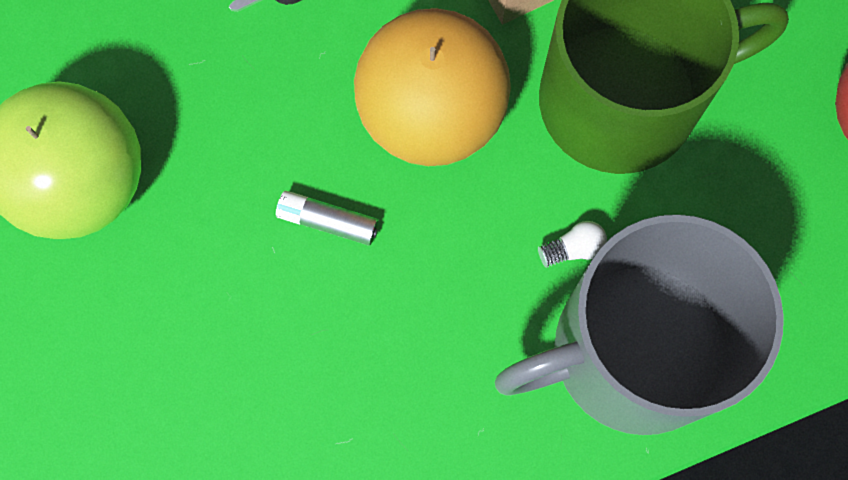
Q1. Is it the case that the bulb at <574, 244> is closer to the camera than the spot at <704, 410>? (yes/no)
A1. No

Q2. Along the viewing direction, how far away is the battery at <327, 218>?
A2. 558 mm

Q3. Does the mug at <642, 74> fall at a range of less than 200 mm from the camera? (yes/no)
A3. No

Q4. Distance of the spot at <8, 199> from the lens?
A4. 515 mm

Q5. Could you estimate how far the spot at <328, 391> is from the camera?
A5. 550 mm

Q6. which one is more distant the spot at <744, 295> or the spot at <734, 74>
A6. The spot at <734, 74>

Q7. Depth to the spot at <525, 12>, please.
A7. 598 mm

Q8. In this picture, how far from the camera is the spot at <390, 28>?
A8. 533 mm

